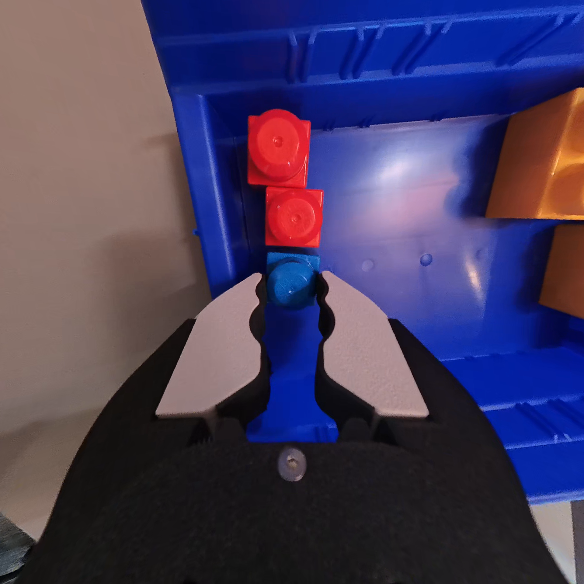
Query: how far the surface at column 226, row 211 from the surface at column 146, row 8
Use inches.
Result: 2.7 inches.
Query: which of the surface at column 482, row 141 and the surface at column 226, row 211 does the camera see from farther away
Result: The surface at column 482, row 141.
Query: Would you say the surface at column 146, row 8 or the surface at column 356, row 146 is farther from the camera?
Result: The surface at column 356, row 146.
Query: Looking at this photo, would you say the surface at column 522, row 4 is nearer to the camera than the surface at column 288, row 358? Write 1 for yes and 0 for no.
Result: 1
Query: From the surface at column 356, row 146, how far is the surface at column 482, row 141, in inches?
Result: 3.3 inches.
Query: How far is the surface at column 288, row 358 to the surface at column 522, row 4, in inches?
Result: 8.3 inches.
